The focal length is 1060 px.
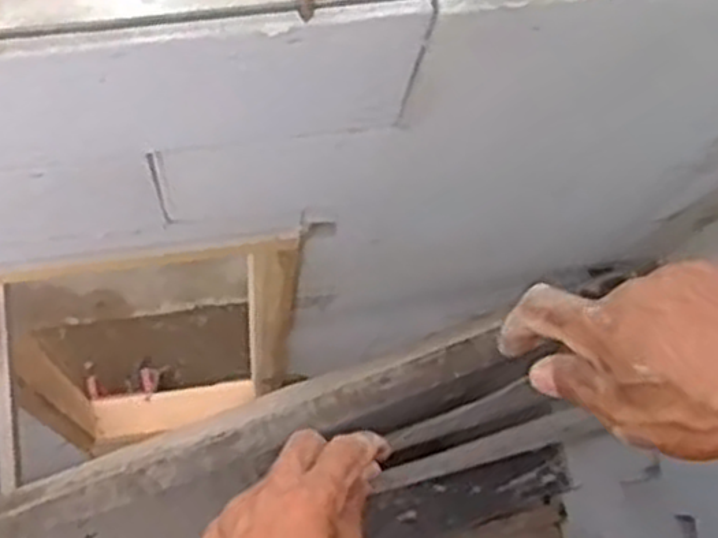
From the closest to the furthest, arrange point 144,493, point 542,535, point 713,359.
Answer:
1. point 713,359
2. point 144,493
3. point 542,535

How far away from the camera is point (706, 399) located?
1.593 ft

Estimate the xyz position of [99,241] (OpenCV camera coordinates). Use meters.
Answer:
(-0.266, -0.029, 1.075)

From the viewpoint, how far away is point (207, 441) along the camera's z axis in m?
1.419

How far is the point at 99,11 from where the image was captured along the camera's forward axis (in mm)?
689

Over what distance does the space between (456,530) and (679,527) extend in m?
0.969

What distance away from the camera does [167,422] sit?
2.481 meters

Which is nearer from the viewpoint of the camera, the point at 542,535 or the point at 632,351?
the point at 632,351

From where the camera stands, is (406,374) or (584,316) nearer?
(584,316)

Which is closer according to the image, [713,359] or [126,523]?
[713,359]

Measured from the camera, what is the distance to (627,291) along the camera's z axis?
20.47 inches

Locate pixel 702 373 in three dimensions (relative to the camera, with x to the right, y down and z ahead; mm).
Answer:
(154, 47, 488)

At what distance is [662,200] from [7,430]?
95.3 cm

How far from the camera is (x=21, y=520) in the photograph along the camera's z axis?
1.425m

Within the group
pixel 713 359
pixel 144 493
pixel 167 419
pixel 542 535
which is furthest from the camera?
pixel 167 419

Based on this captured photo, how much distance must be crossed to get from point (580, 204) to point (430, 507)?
144.5 cm

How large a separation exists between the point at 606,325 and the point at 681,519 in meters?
1.157

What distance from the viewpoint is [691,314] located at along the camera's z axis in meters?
0.507

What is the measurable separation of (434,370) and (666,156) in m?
0.471

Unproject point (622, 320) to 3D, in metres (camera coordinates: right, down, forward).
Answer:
(0.123, 0.024, 0.503)

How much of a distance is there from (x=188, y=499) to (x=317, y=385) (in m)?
0.233

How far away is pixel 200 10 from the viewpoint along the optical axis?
697 millimetres

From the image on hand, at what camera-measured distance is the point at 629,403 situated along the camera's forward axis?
0.510 meters
